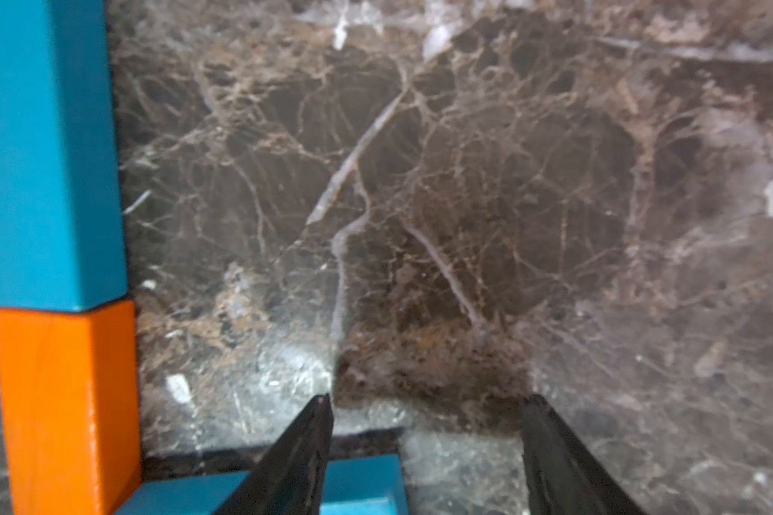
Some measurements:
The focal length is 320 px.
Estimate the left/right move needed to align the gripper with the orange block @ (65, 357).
Left by 3.9 inches.
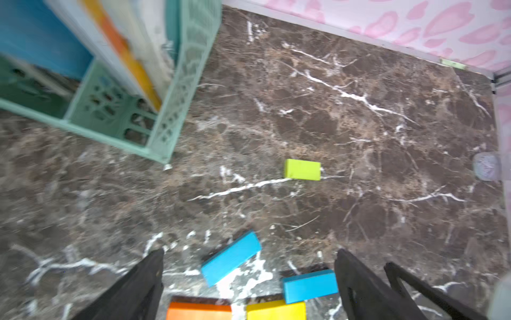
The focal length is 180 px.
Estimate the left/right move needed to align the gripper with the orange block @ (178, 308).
Left by 3.8 inches.
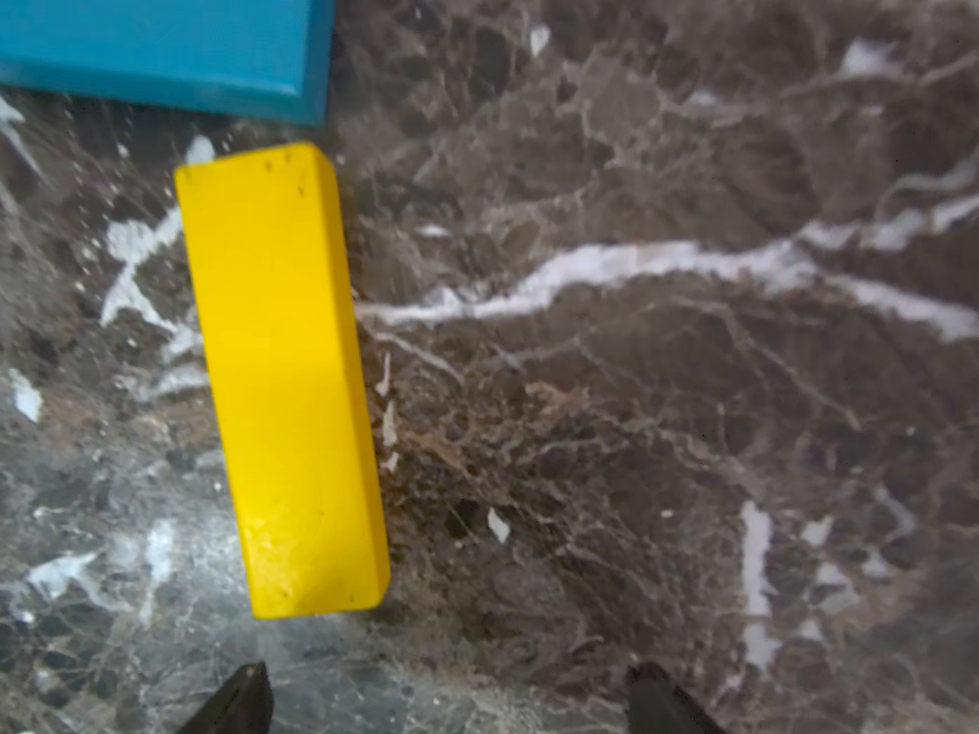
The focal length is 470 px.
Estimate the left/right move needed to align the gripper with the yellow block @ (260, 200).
Left by 1.5 inches.
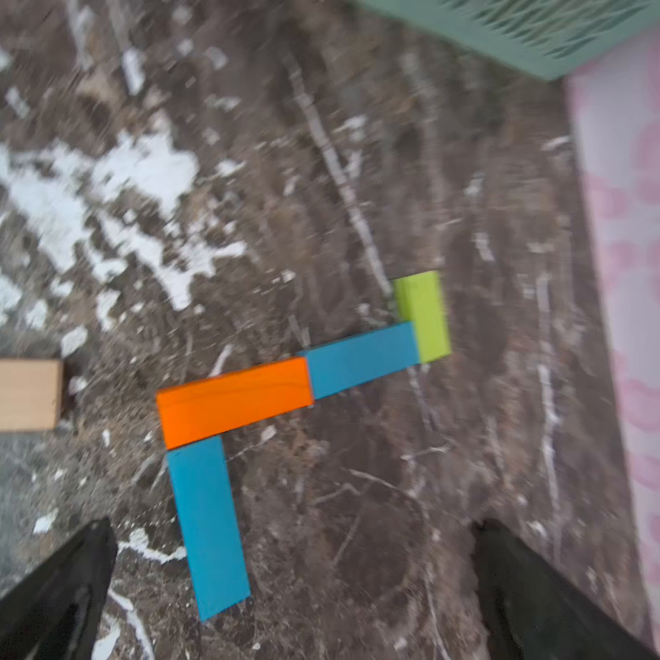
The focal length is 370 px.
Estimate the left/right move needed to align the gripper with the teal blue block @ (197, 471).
Left by 2.0 inches.
